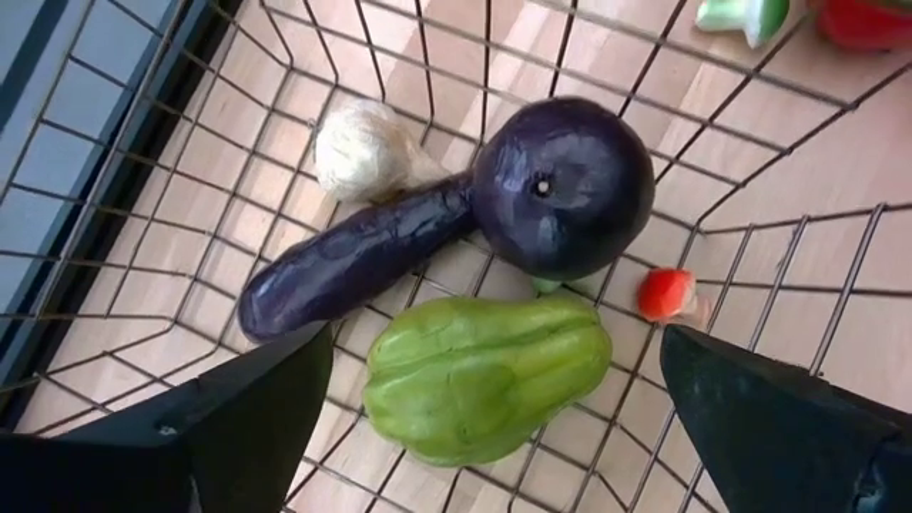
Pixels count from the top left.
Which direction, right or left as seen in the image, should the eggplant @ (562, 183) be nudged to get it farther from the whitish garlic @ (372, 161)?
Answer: Right.
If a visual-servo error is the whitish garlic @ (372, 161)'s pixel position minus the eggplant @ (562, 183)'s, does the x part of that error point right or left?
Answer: Left.
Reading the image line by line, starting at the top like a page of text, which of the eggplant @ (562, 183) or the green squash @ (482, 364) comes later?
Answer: The green squash.
